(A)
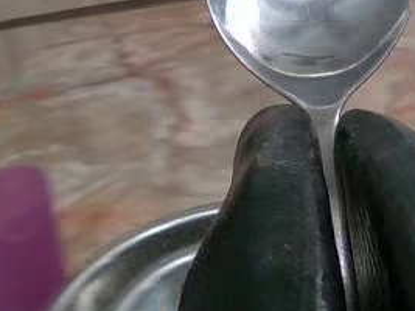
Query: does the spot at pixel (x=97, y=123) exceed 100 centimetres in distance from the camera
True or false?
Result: false
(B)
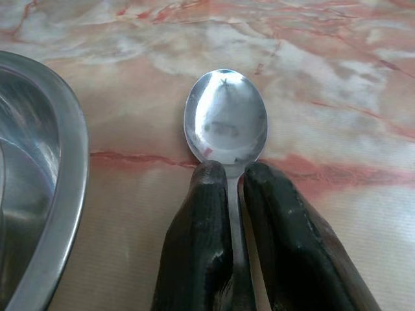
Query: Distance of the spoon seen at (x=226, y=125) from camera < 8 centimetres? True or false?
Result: false
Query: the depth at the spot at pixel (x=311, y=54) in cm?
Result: 16.4 centimetres
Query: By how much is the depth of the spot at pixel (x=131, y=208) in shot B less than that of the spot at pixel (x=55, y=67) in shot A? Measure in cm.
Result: 74.5 centimetres
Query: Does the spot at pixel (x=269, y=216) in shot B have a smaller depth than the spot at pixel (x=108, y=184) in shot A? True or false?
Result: true
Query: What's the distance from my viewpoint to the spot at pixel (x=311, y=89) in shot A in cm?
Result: 11.2 centimetres
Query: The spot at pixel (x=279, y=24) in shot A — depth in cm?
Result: 11.6 centimetres
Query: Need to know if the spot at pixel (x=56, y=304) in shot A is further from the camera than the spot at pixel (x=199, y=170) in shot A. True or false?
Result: false
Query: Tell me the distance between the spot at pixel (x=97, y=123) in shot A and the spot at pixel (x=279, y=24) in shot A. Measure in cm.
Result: 52.6 centimetres
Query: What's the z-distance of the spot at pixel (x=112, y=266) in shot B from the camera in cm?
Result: 9.1 centimetres
